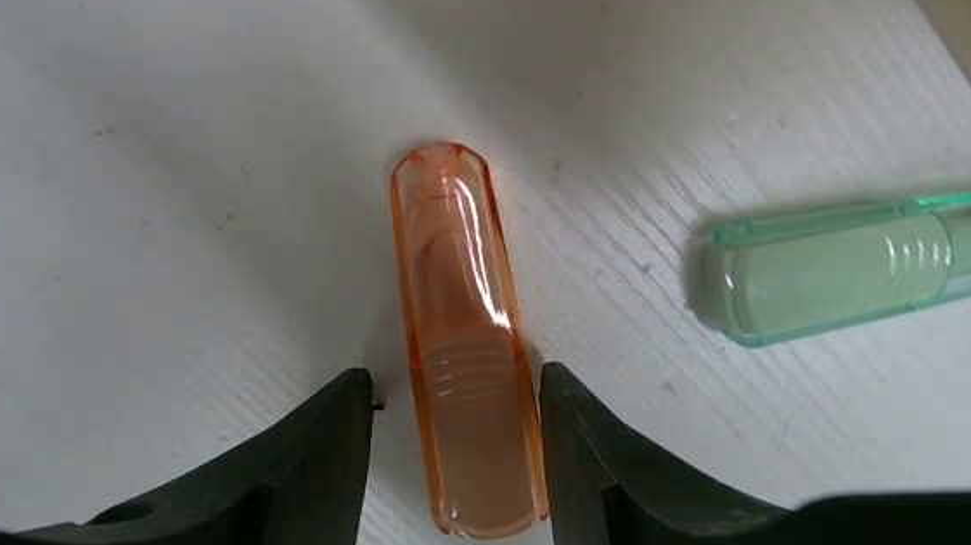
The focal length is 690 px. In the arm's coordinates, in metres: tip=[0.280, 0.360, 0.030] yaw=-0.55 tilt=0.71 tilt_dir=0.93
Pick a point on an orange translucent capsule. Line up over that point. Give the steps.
Orange translucent capsule: pixel (466, 364)
Where the gripper would land: (455, 378)
Offset right in the picture ≈ 0.002 m
Offset up in the picture ≈ 0.004 m
Picture right, in the arm's axes = (cos(yaw), sin(yaw)) = (cos(-0.55), sin(-0.55)) = (0.853, -0.523)
Picture up, in the arm's axes = (-sin(yaw), cos(yaw)) = (0.523, 0.853)
Move = offset right * picture right + offset up * picture up = 0.002 * (0.853, -0.523) + 0.004 * (0.523, 0.853) = (0.004, 0.002) m
New position = tip + move = (0.280, 0.360) + (0.004, 0.002) = (0.284, 0.362) m
Length of the move = sqrt(0.004^2 + 0.002^2) = 0.004 m
Lined up before moving (within 0.02 m)? 0.004 < 0.02, so yes
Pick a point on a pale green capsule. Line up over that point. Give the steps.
Pale green capsule: pixel (857, 265)
Where the gripper would land: (455, 378)
Offset right in the picture ≈ 0.084 m
Offset up in the picture ≈ 0.023 m
Picture right, in the arm's axes = (cos(yaw), sin(yaw)) = (cos(-0.55), sin(-0.55)) = (0.853, -0.523)
Picture up, in the arm's axes = (-sin(yaw), cos(yaw)) = (0.523, 0.853)
Move = offset right * picture right + offset up * picture up = 0.084 * (0.853, -0.523) + 0.023 * (0.523, 0.853) = (0.084, -0.024) m
New position = tip + move = (0.280, 0.360) + (0.084, -0.024) = (0.364, 0.336) m
Length of the move = sqrt(0.084^2 + (-0.024)^2) = 0.087 m
Lined up before moving (within 0.02 m)? 0.087 >= 0.02, so no
